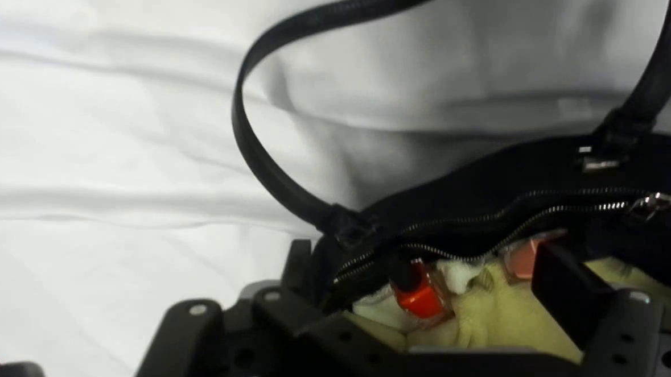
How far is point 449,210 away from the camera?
0.242 meters

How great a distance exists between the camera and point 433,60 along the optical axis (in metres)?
0.254

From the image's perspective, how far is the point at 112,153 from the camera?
332mm

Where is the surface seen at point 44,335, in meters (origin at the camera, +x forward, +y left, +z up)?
(0.476, 0.329, -0.166)

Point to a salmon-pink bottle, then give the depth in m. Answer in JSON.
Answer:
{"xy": [522, 259], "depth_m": 0.262}

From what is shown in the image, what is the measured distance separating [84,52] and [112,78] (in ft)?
0.077

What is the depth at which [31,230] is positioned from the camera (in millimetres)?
394

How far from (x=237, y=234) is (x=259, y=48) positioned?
165 mm

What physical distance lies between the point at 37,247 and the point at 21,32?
0.688ft

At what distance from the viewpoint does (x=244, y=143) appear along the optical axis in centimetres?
21.4

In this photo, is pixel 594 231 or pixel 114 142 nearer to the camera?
pixel 594 231

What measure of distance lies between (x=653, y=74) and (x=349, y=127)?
164 millimetres

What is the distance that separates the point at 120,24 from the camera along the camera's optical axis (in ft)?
0.917

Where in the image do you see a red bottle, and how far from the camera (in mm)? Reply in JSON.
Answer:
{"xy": [425, 303], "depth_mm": 271}

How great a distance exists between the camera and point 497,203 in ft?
0.789

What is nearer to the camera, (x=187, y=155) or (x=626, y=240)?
(x=626, y=240)

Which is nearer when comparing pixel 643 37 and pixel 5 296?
pixel 643 37

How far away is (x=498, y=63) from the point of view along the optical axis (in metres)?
0.248

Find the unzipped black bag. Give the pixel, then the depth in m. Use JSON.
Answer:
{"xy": [462, 189], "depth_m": 0.230}

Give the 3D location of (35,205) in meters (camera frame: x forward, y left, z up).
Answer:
(0.374, 0.264, -0.015)
